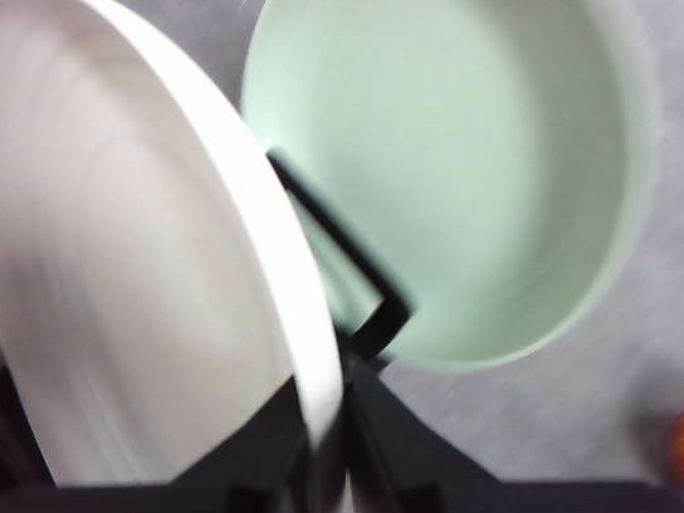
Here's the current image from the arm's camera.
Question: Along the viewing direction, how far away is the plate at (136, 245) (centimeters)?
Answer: 18

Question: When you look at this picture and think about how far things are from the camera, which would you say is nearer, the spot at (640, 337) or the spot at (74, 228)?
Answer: spot at (74, 228)

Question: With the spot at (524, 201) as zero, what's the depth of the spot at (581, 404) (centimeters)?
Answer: 10

